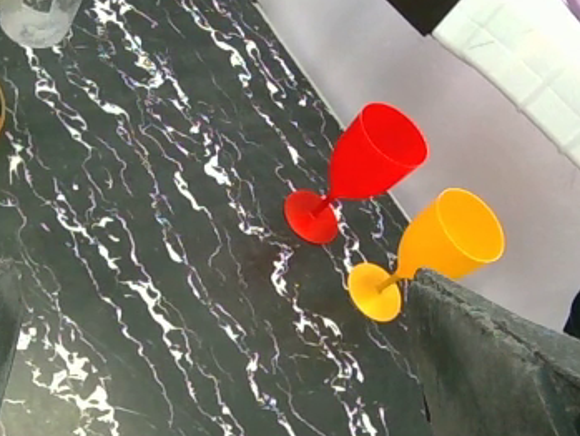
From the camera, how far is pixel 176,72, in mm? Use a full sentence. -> Seen from the camera, pixel 176,72 lies at a depth of 811 mm.
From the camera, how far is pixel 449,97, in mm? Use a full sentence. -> Seen from the camera, pixel 449,97 lies at a depth of 841 mm.
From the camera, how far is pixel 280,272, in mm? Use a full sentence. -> Seen from the camera, pixel 280,272 lies at a depth of 731 mm.
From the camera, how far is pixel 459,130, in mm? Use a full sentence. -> Seen from the camera, pixel 459,130 lies at a depth of 844 mm.
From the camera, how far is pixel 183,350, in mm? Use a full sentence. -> Seen from the camera, pixel 183,350 lies at a depth of 623 mm.
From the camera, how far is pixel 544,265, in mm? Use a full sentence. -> Seen from the camera, pixel 544,265 lies at a depth of 819 mm.
